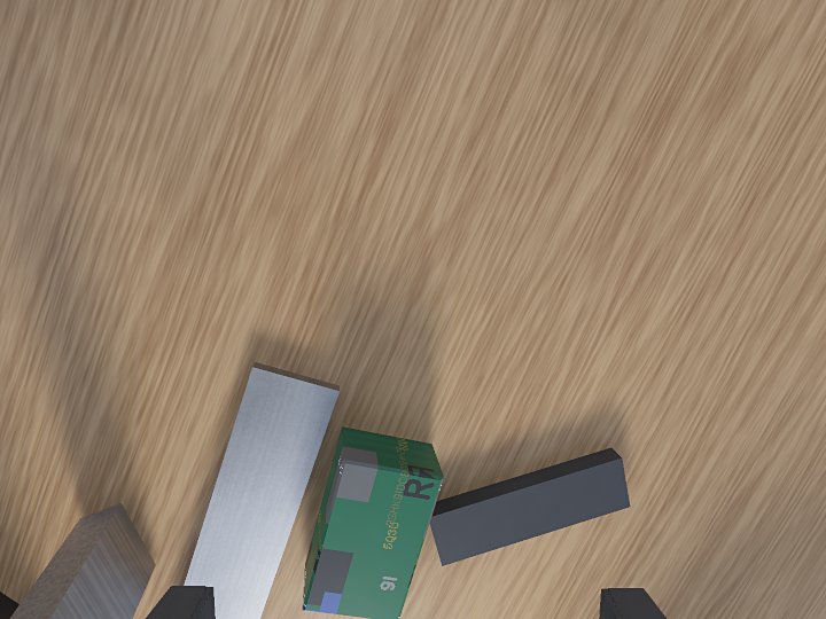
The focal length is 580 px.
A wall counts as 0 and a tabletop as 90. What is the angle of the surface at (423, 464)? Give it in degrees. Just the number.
0

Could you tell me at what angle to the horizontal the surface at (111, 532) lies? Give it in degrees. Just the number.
90

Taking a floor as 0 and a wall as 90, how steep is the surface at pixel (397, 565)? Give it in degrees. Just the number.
0

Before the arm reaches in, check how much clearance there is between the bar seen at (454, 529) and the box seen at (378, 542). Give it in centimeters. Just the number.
0.4

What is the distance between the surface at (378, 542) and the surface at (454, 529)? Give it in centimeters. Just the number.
3.2

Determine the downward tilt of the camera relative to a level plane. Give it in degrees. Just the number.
74

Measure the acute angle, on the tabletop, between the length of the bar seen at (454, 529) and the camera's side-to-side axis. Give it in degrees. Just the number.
14

